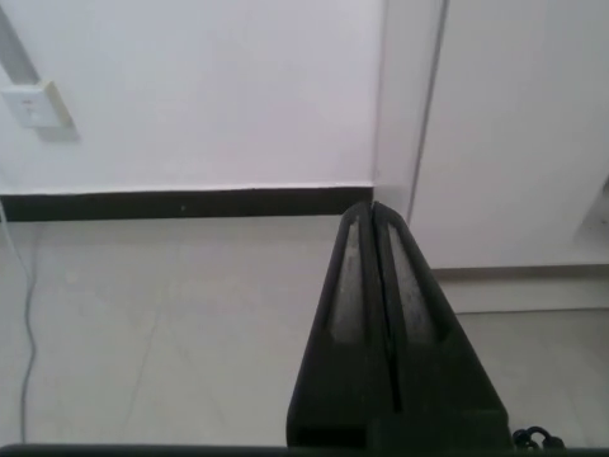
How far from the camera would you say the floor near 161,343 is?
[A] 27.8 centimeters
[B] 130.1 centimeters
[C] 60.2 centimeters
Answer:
C
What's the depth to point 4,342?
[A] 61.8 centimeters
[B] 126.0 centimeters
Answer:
A
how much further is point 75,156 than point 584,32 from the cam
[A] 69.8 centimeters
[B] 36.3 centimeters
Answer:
B
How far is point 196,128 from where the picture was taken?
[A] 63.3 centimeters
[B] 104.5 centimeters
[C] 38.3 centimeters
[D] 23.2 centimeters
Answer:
A
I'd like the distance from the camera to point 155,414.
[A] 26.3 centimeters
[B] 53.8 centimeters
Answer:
B
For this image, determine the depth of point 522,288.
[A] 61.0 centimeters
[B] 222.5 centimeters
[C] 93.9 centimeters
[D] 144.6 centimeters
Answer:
A
